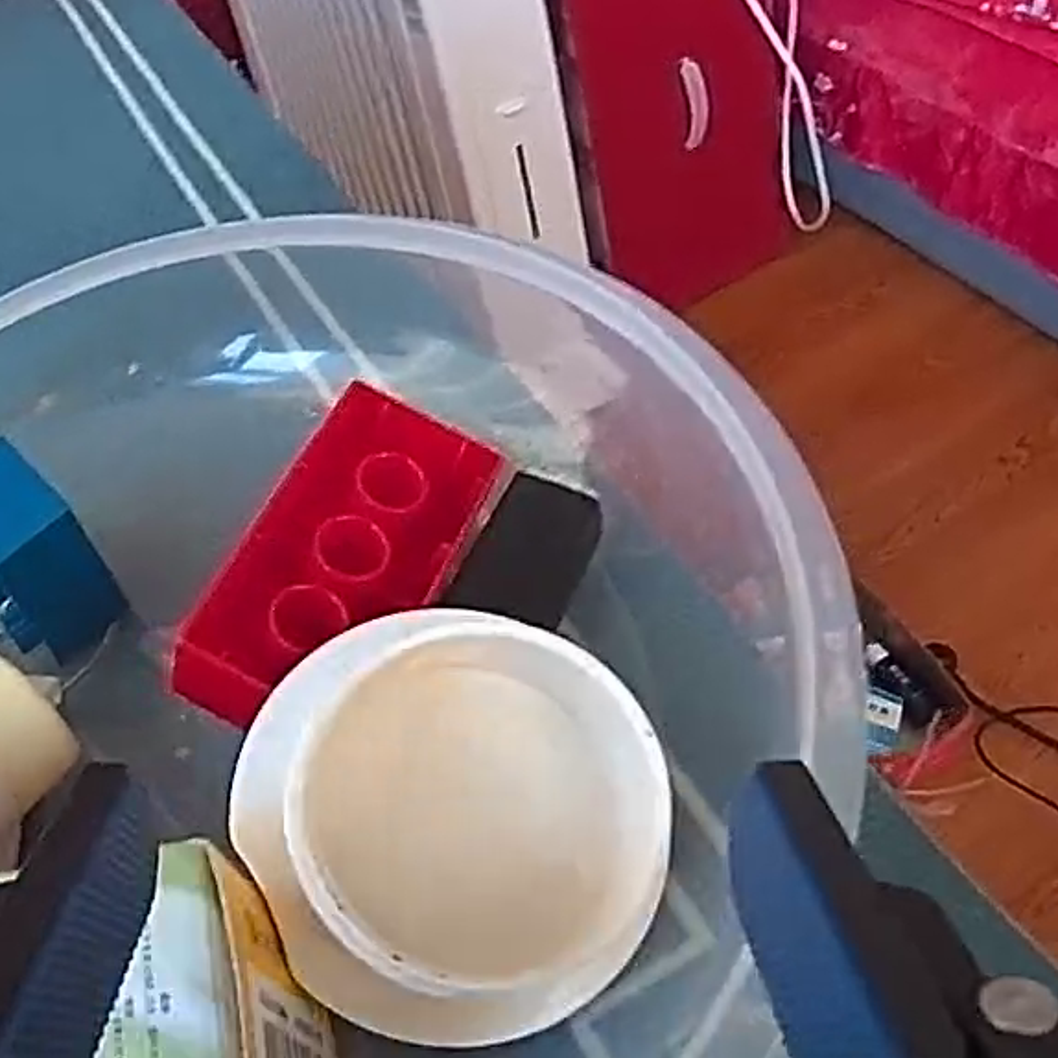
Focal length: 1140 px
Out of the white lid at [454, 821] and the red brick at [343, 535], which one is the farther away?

Looks like the red brick.

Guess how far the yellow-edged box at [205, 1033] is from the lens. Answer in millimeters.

Around 122 millimeters.

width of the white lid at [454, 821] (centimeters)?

Around 5.7 centimeters, I'd say.

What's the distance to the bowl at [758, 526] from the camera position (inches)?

About 6.8 inches from the camera.

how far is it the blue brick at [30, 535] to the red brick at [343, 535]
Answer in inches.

Around 2.3 inches, point to point.

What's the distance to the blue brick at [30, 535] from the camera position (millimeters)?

Roughly 196 millimeters from the viewpoint.

